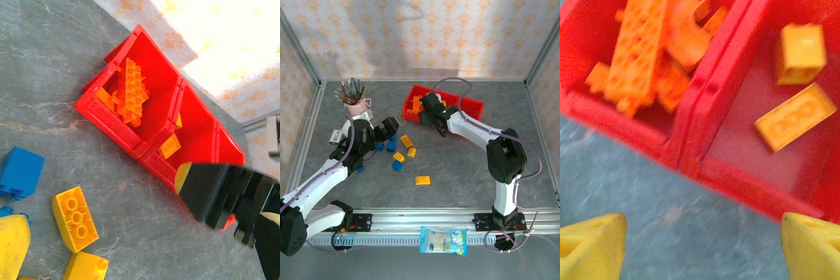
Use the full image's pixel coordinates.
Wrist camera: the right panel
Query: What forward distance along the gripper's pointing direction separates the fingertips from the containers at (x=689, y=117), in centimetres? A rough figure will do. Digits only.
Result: 7
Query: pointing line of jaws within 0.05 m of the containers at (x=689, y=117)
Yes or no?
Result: yes
